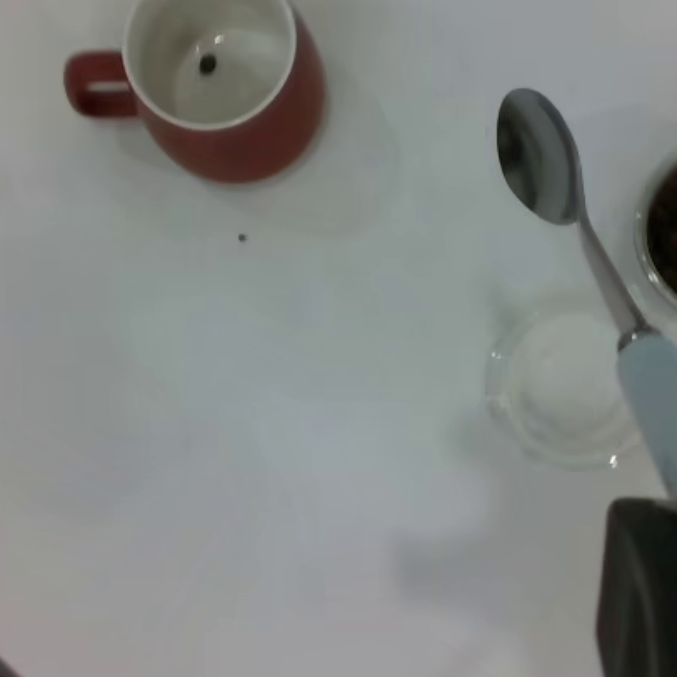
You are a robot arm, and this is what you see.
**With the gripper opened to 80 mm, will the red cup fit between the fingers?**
No.

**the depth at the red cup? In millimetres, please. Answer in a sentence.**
I'd say 503 mm.

